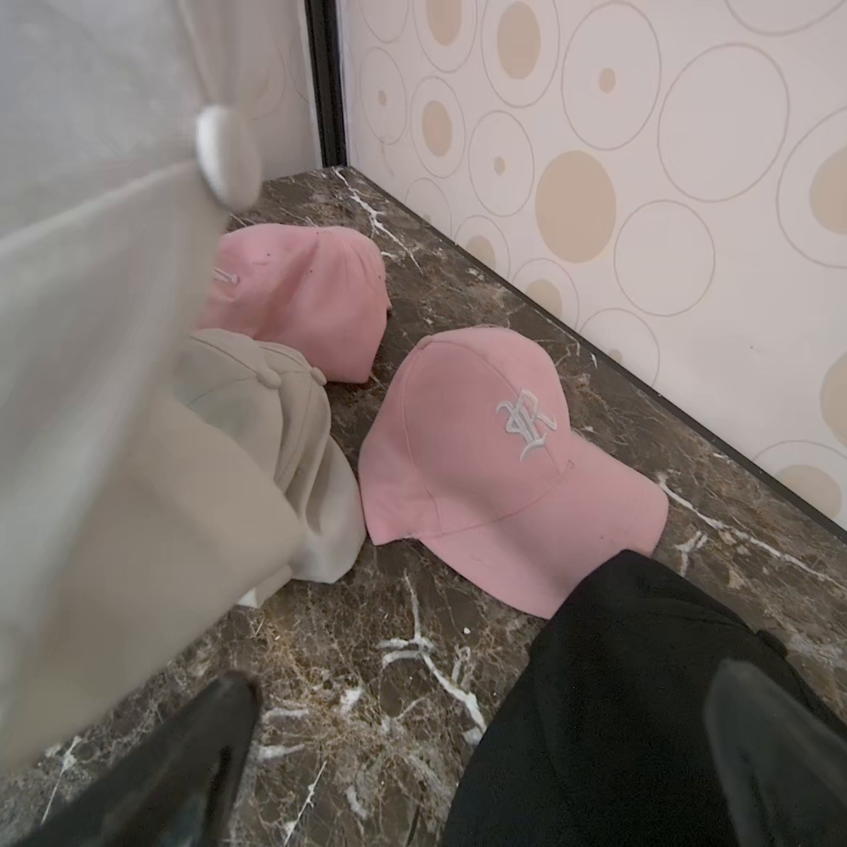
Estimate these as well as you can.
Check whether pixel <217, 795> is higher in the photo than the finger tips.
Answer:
no
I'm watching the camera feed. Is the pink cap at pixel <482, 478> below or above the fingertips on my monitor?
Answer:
above
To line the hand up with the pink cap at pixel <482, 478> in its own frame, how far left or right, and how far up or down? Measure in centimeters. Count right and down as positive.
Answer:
[-0.5, 8.8]
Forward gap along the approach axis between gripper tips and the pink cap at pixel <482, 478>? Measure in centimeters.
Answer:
20.8
